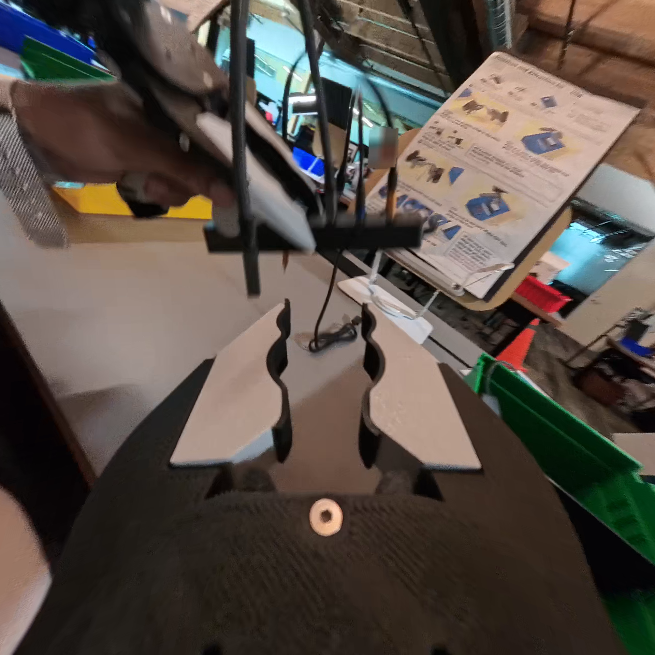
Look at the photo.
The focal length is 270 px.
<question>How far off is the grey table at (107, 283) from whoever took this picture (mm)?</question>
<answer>313 millimetres</answer>
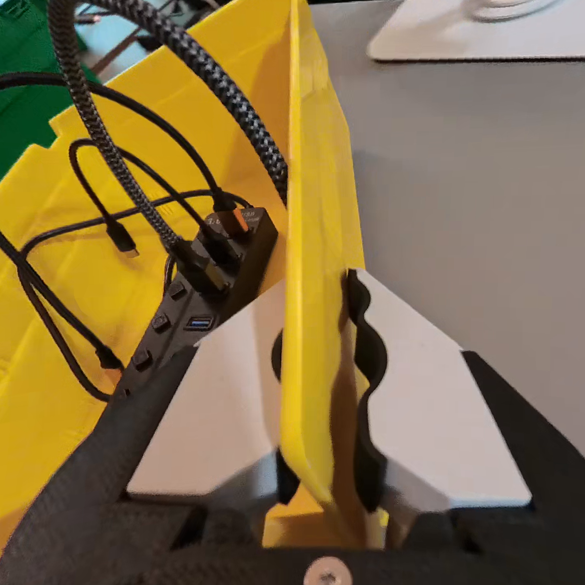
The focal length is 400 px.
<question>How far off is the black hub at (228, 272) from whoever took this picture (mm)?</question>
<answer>219 millimetres</answer>
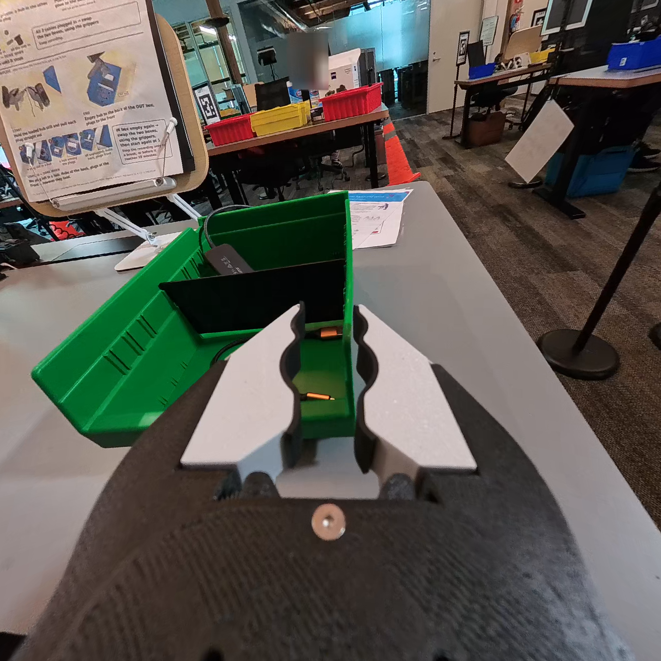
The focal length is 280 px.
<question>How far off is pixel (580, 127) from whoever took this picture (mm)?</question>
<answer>1661 millimetres</answer>
